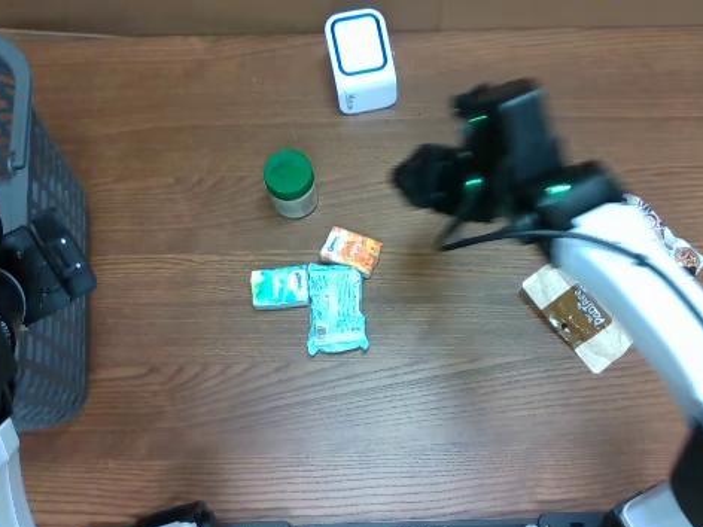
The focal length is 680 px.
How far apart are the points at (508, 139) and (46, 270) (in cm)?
38.4
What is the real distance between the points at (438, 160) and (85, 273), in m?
0.34
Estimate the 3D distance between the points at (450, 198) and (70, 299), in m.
0.37
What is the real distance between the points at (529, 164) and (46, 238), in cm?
39.4
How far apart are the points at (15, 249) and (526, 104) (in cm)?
41.1
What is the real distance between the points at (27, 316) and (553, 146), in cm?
44.0
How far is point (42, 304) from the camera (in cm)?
49.6
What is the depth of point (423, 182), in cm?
70.0
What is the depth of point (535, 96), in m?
0.57
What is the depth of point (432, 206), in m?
0.69
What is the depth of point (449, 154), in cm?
68.7
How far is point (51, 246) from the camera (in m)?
0.51
